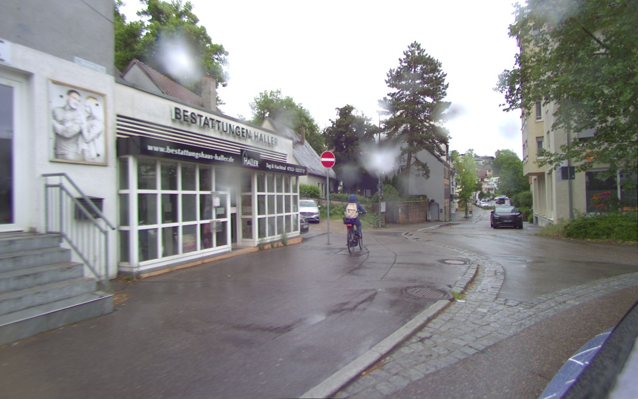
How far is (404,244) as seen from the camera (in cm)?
1186

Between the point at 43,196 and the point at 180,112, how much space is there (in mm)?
3310

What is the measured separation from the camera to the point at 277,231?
38.6 feet

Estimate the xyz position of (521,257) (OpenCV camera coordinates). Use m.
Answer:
(5.67, 1.61, 9.02)

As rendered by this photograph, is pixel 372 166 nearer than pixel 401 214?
No

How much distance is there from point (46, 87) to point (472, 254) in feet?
34.8

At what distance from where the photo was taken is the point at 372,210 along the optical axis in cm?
2514

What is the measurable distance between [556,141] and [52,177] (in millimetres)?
24127

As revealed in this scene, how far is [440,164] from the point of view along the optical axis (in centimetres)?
3997

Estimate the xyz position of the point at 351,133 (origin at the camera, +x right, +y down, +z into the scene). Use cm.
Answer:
(410, -664, 3645)

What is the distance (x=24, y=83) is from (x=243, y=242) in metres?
6.11

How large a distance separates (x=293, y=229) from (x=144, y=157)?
6.06 meters

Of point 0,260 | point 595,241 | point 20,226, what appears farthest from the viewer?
point 595,241

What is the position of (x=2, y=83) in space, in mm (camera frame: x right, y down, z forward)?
(-4596, -1587, 4854)

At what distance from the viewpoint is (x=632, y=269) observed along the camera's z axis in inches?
283

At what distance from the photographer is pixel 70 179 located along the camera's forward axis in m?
5.51

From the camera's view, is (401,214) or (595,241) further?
(401,214)

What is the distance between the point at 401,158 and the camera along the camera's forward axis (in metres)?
33.5

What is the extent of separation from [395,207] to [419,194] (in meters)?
10.3

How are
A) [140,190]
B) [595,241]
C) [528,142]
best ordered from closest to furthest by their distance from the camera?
1. [140,190]
2. [595,241]
3. [528,142]

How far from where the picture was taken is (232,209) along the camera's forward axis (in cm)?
959

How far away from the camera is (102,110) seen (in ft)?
19.7
